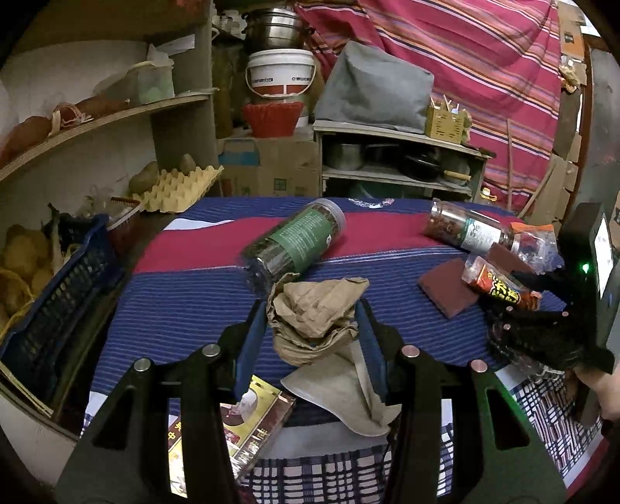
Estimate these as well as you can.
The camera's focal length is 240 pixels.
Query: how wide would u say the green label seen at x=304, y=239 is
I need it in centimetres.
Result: 5
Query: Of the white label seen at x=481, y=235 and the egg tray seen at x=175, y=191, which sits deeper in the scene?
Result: egg tray
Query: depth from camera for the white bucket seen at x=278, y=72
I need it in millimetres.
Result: 794
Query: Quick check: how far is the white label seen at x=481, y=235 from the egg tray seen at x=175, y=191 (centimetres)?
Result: 72
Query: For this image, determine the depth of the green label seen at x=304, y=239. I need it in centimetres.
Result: 24
